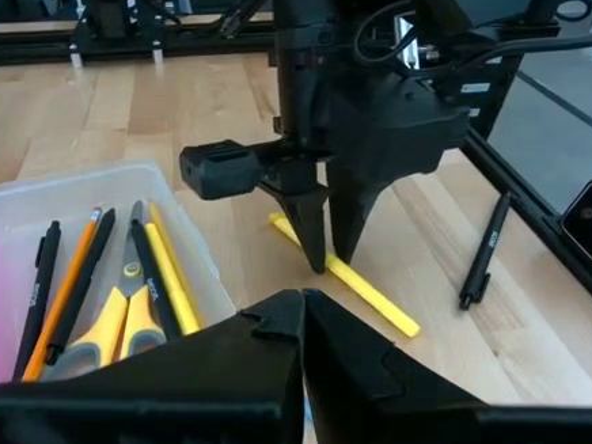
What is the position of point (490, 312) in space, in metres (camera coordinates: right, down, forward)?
(0.126, 0.059, 0.300)

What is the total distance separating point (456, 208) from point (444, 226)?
0.028 m

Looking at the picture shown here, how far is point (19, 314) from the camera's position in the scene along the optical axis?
25.1cm

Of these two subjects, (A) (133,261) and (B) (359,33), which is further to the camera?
(A) (133,261)

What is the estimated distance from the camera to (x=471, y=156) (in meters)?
0.452

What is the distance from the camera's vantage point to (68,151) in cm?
40.5

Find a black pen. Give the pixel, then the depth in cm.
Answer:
[482,257], 33.1 cm

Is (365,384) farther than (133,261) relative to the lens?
No

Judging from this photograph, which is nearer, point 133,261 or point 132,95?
point 133,261

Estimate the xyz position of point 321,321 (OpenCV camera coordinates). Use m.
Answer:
(0.005, 0.019, 0.086)

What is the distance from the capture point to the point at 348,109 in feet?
0.751

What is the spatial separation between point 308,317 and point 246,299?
0.672 feet

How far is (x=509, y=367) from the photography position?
26.9 centimetres

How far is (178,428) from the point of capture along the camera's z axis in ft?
0.112

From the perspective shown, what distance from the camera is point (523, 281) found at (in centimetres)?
32.4

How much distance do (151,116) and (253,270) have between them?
255 millimetres

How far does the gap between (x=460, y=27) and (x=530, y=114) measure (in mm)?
2422

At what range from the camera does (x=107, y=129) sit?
17.36 inches
